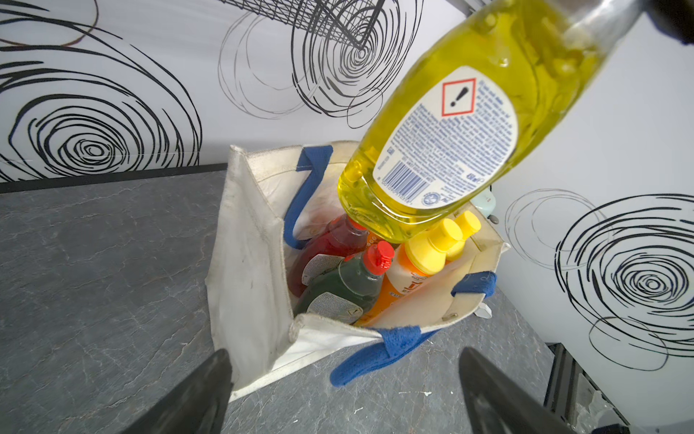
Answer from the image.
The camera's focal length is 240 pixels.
[INFO] gripper-frame up/down to the yellow dish soap bottle near (490, 89): up by 0.088 m
[INFO] measured depth of the yellow dish soap bottle near (490, 89): 0.124 m
[INFO] fingertip approach offset of the green bottle near (341, 294): 0.156 m
[INFO] forward TCP travel left to the white shopping bag near (273, 342): 0.049 m
